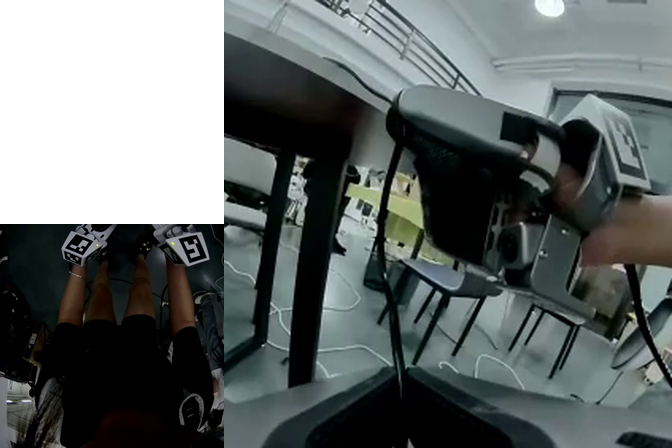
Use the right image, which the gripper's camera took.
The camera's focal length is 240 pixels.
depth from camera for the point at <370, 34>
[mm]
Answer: 3113
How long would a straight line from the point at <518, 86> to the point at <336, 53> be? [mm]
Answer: 4155
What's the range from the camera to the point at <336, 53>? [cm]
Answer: 263.3
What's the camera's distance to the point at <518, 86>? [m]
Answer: 5.328
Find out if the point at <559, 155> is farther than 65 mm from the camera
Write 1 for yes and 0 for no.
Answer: 1
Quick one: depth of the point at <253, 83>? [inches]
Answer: 7.2
